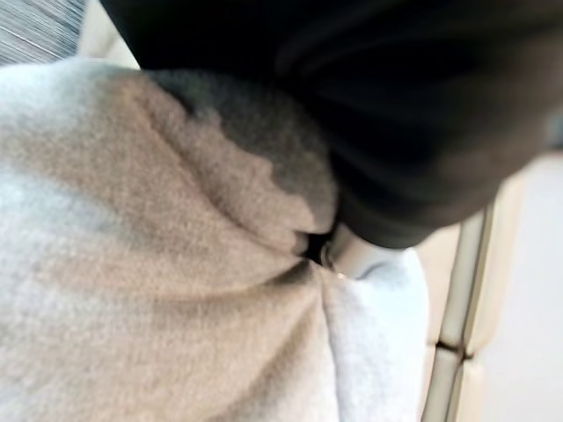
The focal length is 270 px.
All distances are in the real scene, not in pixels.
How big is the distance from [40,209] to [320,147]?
6.5cm

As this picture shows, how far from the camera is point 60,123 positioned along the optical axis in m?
0.065

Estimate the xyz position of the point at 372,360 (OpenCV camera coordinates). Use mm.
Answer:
(27, 42, 87)

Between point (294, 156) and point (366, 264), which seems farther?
point (366, 264)

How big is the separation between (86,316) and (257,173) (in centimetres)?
5.0

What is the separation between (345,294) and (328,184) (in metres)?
0.042

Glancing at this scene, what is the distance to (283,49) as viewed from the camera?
5.4 centimetres

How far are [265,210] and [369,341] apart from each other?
5.6cm

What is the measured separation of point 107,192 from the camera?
67mm

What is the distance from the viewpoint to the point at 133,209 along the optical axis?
0.068 meters

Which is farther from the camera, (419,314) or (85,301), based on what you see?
(419,314)

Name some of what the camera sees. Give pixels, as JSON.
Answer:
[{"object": "cloth", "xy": [159, 265]}]

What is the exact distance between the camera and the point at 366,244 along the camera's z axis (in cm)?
7.7

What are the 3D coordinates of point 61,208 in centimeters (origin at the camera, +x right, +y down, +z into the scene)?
(-5.2, -0.4, 6.3)

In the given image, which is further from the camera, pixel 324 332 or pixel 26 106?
pixel 324 332

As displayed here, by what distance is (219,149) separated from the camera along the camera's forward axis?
66mm

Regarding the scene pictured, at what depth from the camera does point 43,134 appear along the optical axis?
0.063m

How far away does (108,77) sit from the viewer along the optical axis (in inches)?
2.62
